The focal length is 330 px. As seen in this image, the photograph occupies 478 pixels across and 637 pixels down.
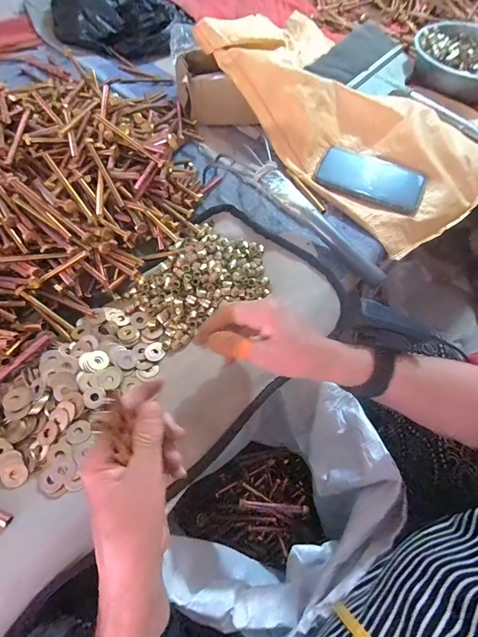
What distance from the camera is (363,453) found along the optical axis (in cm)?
41.6

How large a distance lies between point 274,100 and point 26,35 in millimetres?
598

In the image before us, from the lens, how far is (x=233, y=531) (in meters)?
0.553

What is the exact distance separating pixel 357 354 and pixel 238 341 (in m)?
0.111

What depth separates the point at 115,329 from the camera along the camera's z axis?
0.379 metres

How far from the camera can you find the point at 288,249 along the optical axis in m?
0.449

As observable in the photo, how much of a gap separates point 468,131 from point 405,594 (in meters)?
0.672

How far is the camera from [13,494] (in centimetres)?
29.4

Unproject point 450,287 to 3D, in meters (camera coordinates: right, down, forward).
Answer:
(0.680, -0.099, 1.055)

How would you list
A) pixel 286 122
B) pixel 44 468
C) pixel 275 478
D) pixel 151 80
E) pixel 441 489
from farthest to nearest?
pixel 151 80, pixel 275 478, pixel 286 122, pixel 441 489, pixel 44 468

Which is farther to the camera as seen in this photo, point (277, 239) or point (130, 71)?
point (130, 71)

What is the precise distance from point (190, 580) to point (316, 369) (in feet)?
0.788

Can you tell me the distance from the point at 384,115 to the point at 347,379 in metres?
0.474

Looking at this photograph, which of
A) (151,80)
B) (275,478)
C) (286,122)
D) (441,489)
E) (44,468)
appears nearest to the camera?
(44,468)

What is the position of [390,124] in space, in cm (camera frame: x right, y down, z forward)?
(24.6, -31.4, 53.2)

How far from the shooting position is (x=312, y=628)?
0.315 m

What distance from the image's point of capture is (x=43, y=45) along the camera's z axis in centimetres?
69.9

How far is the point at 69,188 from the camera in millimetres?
389

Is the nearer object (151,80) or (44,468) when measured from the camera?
(44,468)

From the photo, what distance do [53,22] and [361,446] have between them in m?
1.019

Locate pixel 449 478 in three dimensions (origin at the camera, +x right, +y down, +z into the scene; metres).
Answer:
(0.239, 0.182, 0.373)

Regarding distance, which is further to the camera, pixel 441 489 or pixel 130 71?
pixel 130 71

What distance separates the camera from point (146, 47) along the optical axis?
0.689 metres
